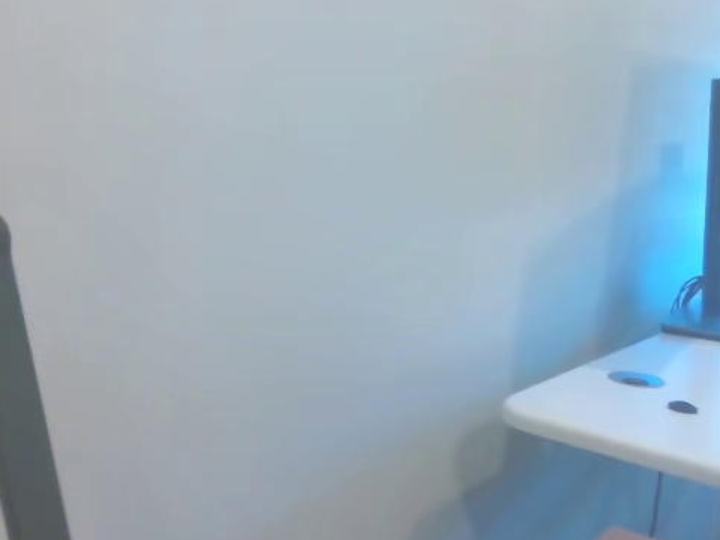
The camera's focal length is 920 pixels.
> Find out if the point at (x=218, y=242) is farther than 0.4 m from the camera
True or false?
True
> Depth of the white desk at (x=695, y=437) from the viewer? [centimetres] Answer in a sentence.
From where the picture was taken, the white desk at (x=695, y=437) is about 92.5 cm away.
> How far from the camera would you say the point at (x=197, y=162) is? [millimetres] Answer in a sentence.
The camera sees the point at (x=197, y=162) at a depth of 702 mm.
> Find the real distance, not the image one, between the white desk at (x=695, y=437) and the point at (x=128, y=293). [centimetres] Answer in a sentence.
The actual distance between the white desk at (x=695, y=437) and the point at (x=128, y=293) is close to 58.5 cm.
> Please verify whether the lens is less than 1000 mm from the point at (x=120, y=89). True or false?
True
